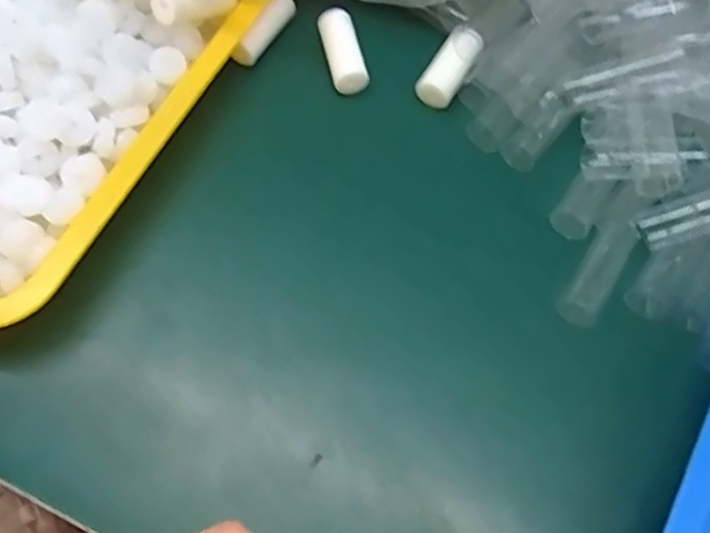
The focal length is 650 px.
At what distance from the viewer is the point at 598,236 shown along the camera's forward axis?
1.159ft

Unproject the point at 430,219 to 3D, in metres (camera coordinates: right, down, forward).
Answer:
(0.043, -0.026, 0.372)

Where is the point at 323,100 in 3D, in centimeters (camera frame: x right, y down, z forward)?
(-1.9, -10.1, 40.0)

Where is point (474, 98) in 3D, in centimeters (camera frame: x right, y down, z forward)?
(7.1, -10.0, 39.3)

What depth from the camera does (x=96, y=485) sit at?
0.313 meters

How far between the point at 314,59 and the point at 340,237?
11.9 cm

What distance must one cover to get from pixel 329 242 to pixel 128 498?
166 mm

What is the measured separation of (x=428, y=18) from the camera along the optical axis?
0.400m

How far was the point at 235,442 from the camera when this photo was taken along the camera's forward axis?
318 mm

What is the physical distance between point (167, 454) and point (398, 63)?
263mm

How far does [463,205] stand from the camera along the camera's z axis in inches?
14.73

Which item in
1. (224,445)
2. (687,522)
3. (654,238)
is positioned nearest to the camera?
(687,522)

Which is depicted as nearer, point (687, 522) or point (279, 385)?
point (687, 522)

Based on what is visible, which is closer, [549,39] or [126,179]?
[126,179]

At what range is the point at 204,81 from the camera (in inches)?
14.32

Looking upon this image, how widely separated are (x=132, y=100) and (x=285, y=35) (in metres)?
0.111

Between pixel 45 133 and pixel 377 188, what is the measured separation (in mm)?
180

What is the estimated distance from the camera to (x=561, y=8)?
1.210 ft

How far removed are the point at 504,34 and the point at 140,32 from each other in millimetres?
210

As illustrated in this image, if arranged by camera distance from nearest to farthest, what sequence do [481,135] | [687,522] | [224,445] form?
[687,522] < [224,445] < [481,135]

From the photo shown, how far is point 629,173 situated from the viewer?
355 mm

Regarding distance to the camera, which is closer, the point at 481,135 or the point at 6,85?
the point at 6,85

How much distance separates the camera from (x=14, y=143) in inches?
13.15
